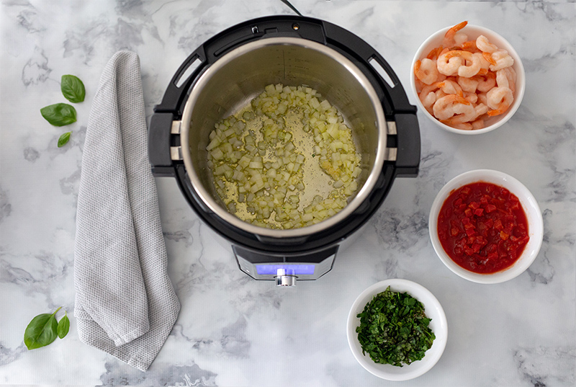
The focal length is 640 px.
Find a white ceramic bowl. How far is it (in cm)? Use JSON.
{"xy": [473, 34], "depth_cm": 88.3}
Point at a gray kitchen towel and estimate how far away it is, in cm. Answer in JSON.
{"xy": [122, 226], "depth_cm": 88.2}
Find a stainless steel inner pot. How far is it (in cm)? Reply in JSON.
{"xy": [287, 72], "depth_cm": 86.1}
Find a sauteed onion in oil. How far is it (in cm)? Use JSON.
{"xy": [284, 158], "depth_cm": 90.1}
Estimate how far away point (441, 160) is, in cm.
92.1
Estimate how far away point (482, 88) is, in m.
0.865
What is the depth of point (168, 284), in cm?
88.6
